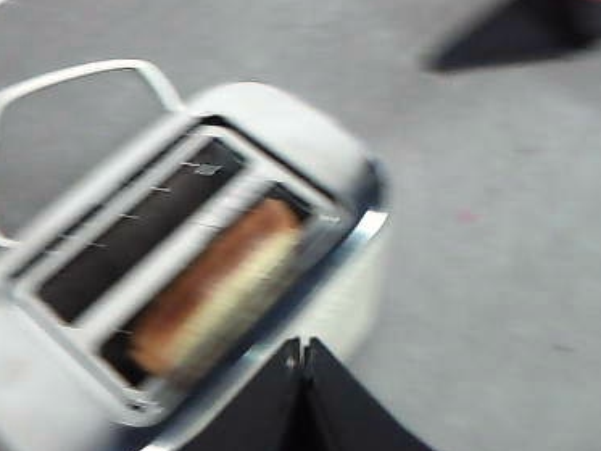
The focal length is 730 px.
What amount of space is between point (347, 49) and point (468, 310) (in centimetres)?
29.5

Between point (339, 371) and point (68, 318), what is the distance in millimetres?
306

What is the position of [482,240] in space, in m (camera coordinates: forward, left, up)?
(0.615, -0.153, -0.013)

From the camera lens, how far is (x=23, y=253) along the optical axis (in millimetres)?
410

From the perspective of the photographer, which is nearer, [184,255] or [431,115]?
[184,255]

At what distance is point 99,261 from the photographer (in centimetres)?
41.0

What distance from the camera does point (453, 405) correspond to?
545 millimetres

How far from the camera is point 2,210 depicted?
2.100ft

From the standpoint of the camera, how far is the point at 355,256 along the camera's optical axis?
1.358ft

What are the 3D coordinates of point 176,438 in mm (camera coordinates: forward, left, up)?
(358, 60, -104)

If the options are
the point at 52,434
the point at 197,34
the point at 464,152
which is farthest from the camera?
the point at 197,34

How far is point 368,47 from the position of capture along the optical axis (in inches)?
28.62

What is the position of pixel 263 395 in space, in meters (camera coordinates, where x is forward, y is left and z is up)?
(0.105, 0.005, -0.024)

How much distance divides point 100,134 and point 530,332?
0.416 meters

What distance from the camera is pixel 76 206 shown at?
1.397 feet

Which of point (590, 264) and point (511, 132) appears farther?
point (511, 132)

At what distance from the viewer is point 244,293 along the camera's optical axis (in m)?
0.392

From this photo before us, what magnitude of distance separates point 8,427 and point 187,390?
0.088 meters

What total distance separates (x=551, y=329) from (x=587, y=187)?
0.141 meters

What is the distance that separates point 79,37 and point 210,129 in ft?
1.178

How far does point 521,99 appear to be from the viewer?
0.689m

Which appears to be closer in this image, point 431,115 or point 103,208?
point 103,208

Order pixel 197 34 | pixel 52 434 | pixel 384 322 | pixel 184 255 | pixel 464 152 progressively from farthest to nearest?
pixel 197 34
pixel 464 152
pixel 384 322
pixel 184 255
pixel 52 434
